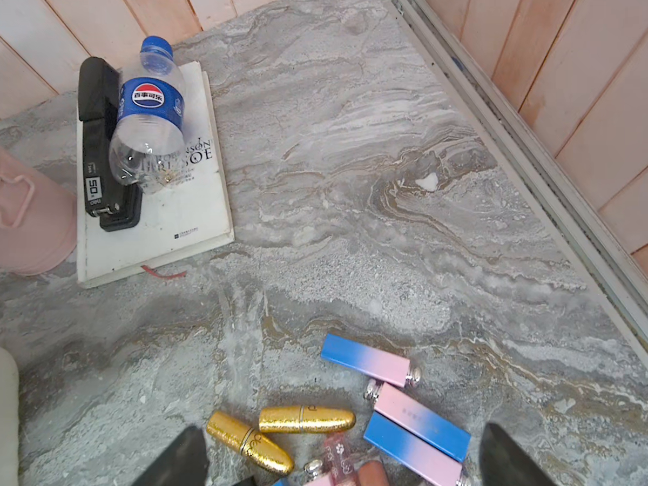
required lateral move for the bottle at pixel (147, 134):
Left.
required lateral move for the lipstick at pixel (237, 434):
Left.
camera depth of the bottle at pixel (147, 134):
32.4 cm.
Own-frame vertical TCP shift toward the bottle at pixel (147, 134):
Up.
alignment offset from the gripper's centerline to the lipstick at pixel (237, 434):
Left by 8.4 cm, down by 16.2 cm.
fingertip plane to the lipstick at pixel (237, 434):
12.5 cm.
